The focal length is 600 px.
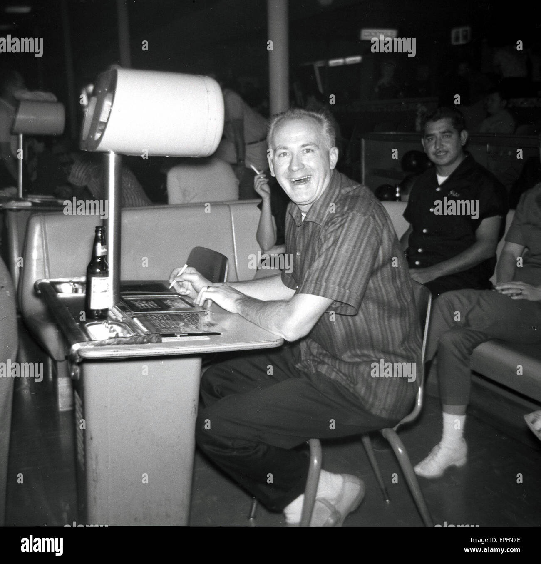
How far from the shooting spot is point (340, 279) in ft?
5.62

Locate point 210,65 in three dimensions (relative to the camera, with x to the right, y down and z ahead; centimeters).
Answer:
(-151, -541, 1510)

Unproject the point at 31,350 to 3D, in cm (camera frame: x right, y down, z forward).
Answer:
(-149, 43, 376)

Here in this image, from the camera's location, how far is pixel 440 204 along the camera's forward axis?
3.09 metres

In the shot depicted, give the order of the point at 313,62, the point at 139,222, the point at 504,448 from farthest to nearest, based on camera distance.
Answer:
1. the point at 313,62
2. the point at 139,222
3. the point at 504,448

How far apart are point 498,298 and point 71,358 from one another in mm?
1880

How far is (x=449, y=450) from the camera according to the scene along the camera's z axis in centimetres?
253

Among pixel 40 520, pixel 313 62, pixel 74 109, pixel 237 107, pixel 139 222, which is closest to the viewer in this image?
pixel 40 520

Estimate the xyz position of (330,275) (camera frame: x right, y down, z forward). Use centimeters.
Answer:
(17, -2, 171)

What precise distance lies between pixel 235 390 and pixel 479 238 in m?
1.56

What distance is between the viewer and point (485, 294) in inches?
106

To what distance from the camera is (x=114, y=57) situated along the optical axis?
13.9 meters

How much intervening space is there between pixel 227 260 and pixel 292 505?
972 mm

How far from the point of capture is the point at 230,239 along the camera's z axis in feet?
11.5

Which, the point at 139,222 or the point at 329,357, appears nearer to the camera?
the point at 329,357

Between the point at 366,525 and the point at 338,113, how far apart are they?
331 inches

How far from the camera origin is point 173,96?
1731mm

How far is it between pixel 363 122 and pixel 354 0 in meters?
1.78

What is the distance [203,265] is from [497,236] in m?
1.48

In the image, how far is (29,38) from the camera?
36.7 ft

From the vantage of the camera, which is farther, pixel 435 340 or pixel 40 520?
pixel 435 340

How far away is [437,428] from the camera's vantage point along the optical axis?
2932mm

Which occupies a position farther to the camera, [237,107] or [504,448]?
[237,107]
